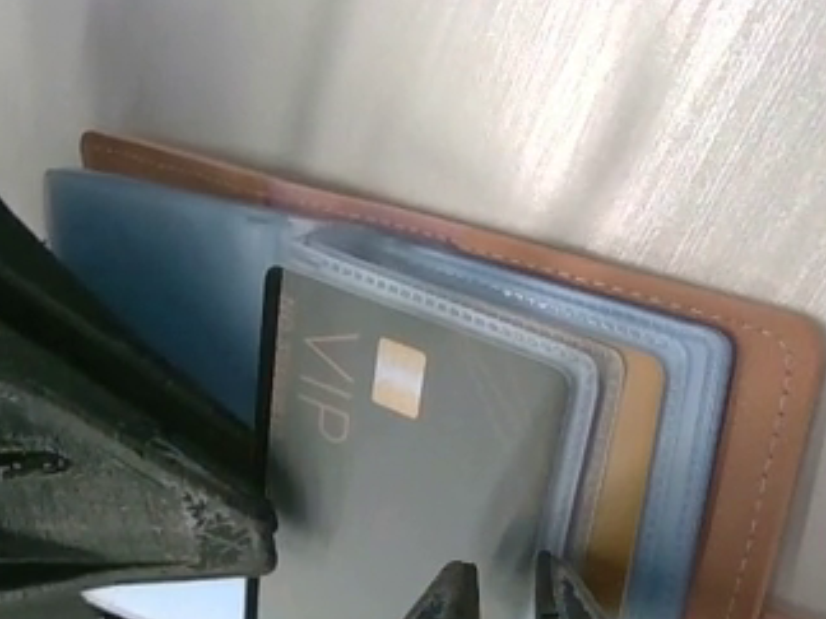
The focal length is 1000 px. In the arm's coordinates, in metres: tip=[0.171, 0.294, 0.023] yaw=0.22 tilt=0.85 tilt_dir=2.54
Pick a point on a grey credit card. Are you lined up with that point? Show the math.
Grey credit card: pixel (416, 426)
Where the gripper would land, going straight down: (517, 576)
Error right in the picture ≈ -0.017 m
Error up in the picture ≈ 0.021 m
Picture right, in the arm's axes = (cos(yaw), sin(yaw)) = (cos(0.22), sin(0.22)) = (0.976, 0.218)
Picture up, in the arm's axes = (-sin(yaw), cos(yaw)) = (-0.218, 0.976)
Move = error right × picture right + error up × picture up = -0.017 × (0.976, 0.218) + 0.021 × (-0.218, 0.976) = (-0.021, 0.017) m
Target = tip + move = (0.171, 0.294) + (-0.021, 0.017) = (0.150, 0.311) m
Distance to move = √((-0.021)² + 0.017²) = 0.027 m
Lined up (within 0.02 m)? 0.027 ≥ 0.02, so no
